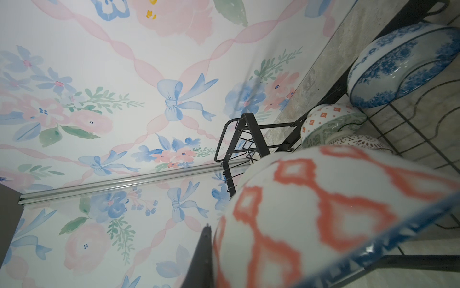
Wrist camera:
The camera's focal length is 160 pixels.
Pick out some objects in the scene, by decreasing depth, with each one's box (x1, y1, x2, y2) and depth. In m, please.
- orange patterned bowl: [300, 103, 367, 148]; 0.290 m
- brown patterned bowl: [329, 134, 393, 154]; 0.261 m

